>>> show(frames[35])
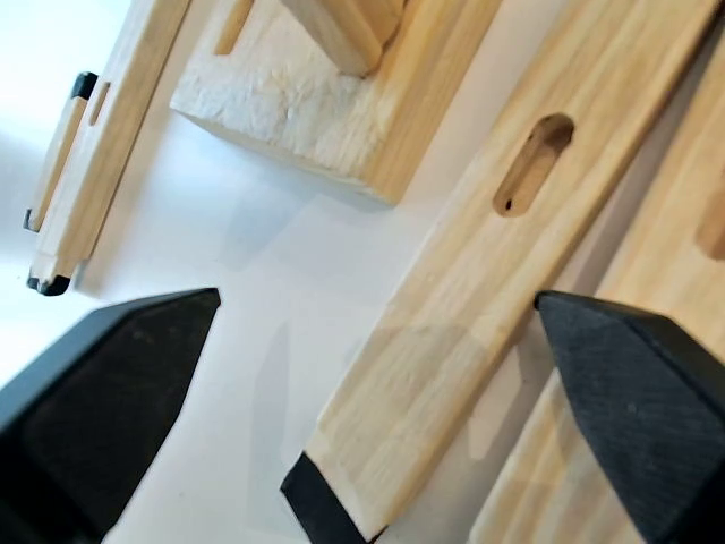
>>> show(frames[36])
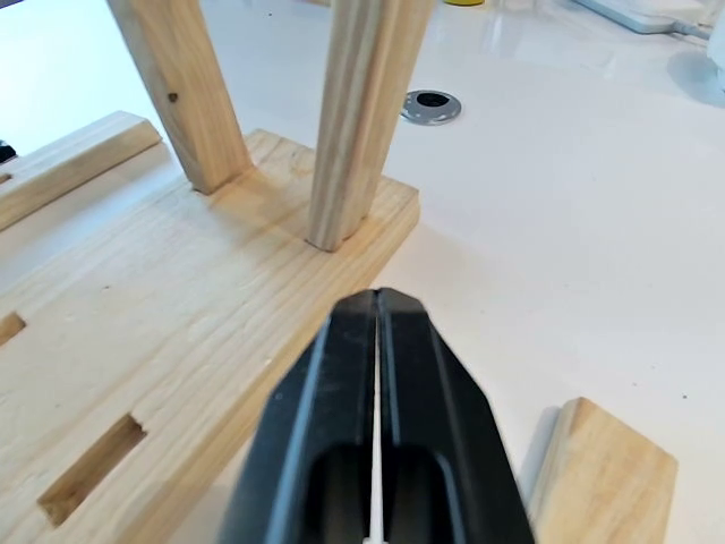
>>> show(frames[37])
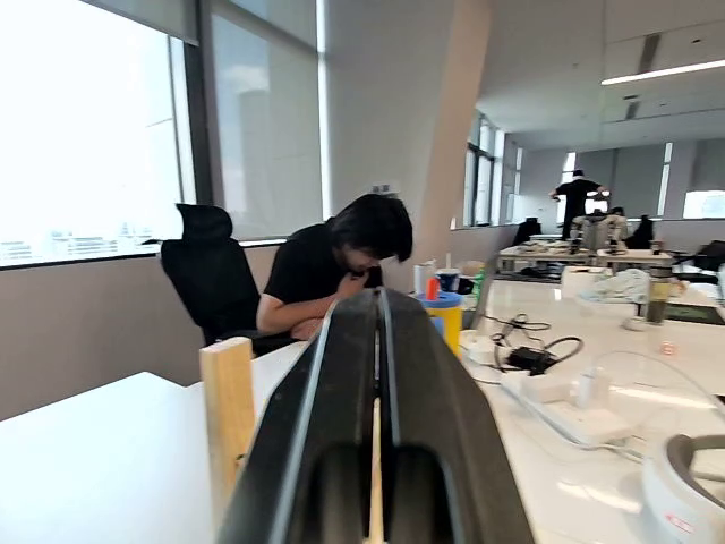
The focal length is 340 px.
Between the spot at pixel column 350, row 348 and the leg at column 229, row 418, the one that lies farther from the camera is the leg at column 229, row 418.
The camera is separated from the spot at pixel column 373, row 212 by 1075 mm.
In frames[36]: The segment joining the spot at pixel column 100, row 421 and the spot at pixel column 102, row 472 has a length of 17 mm.
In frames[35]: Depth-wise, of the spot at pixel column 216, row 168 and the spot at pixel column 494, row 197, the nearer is the spot at pixel column 494, row 197.
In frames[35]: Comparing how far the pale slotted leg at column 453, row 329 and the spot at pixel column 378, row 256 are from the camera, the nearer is the pale slotted leg at column 453, row 329.
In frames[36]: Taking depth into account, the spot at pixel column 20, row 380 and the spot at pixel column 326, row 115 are 159 mm apart.
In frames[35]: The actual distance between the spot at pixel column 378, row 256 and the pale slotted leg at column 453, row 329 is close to 47 mm.
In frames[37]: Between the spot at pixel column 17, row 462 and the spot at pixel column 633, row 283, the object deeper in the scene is the spot at pixel column 633, row 283.
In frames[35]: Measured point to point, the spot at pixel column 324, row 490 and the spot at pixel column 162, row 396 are 67 mm apart.
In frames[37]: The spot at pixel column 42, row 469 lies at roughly 477 mm from the camera.
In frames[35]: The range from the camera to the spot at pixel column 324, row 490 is 115 mm.
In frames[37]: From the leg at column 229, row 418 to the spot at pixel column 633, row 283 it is 1625 mm.
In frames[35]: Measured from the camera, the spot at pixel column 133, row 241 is 219 mm away.
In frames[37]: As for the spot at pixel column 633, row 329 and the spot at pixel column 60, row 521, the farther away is the spot at pixel column 633, row 329.
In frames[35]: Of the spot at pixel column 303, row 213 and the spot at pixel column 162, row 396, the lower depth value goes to the spot at pixel column 162, row 396.
